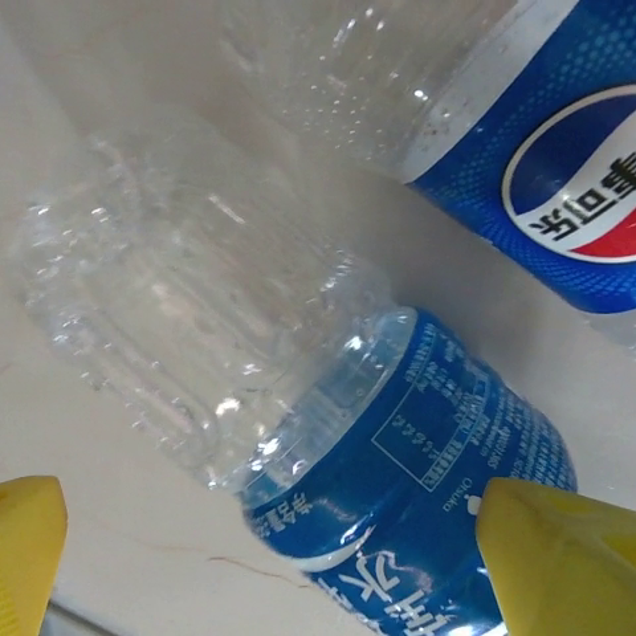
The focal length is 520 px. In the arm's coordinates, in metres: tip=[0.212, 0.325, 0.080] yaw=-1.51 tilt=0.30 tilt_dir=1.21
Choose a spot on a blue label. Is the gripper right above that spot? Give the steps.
Blue label: at (378, 522)
Going straight down, the gripper lands at: (283, 485)
Offset right in the image ~ 0.018 m
Offset up in the image ~ -0.004 m
Image right, in the arm's axes = (cos(yaw), sin(yaw)) = (cos(-1.51), sin(-1.51)) = (0.061, -0.998)
Image up, in the arm's axes = (-sin(yaw), cos(yaw)) = (0.998, 0.061)
Move = offset right * image right + offset up * image up = 0.018 * (0.061, -0.998) + (-0.004) * (0.998, 0.061) = (-0.003, -0.018) m
Target = tip + move = (0.212, 0.325) + (-0.003, -0.018) = (0.209, 0.307) m
Distance to move = sqrt((-0.003)**2 + (-0.018)**2) = 0.018 m
Lined up (within 0.02 m)? 0.018 < 0.02, so yes
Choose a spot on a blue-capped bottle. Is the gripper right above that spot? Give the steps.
Blue-capped bottle: at (318, 400)
Going straight down, the gripper lands at: (283, 485)
Offset right in the image ~ 0.005 m
Offset up in the image ~ 0.015 m
Image right, in the arm's axes = (cos(yaw), sin(yaw)) = (cos(-1.51), sin(-1.51)) = (0.061, -0.998)
Image up, in the arm's axes = (-sin(yaw), cos(yaw)) = (0.998, 0.061)
Move = offset right * image right + offset up * image up = 0.005 * (0.061, -0.998) + 0.015 * (0.998, 0.061) = (0.015, -0.004) m
Target = tip + move = (0.212, 0.325) + (0.015, -0.004) = (0.227, 0.321) m
Distance to move = sqrt(0.015**2 + (-0.004)**2) = 0.016 m
Lined up (within 0.02 m)? 0.016 < 0.02, so yes
